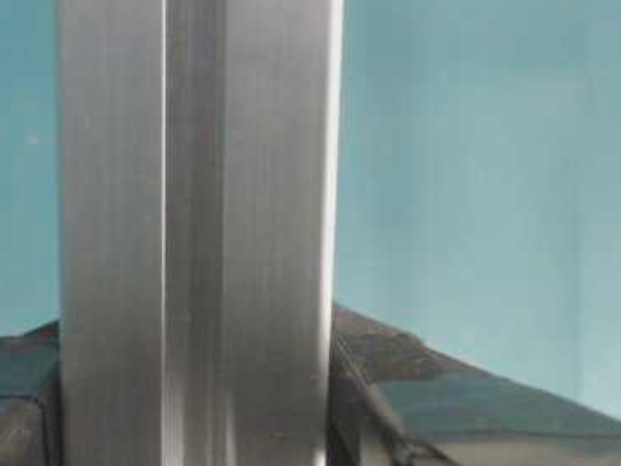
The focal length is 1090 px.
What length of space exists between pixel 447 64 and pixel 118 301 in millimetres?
327

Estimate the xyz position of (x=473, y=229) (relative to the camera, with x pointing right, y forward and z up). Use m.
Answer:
(0.064, 0.435, 0.001)

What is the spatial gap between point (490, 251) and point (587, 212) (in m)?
0.04

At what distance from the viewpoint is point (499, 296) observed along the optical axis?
439 mm

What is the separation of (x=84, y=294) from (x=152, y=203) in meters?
0.01

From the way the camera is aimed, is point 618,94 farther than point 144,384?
Yes

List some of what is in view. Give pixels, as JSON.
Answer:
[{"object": "rail", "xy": [195, 212]}]

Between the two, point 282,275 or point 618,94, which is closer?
point 282,275

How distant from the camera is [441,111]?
429 millimetres

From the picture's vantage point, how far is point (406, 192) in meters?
0.43

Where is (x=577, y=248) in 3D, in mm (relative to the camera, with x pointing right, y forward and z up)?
(105, 439, -6)

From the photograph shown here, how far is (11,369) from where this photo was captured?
0.373 feet

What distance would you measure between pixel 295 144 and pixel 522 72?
328 mm

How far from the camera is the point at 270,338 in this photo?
119 mm

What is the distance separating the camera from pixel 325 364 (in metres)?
0.12

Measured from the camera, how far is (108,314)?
11.7 centimetres

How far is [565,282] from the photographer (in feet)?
1.44
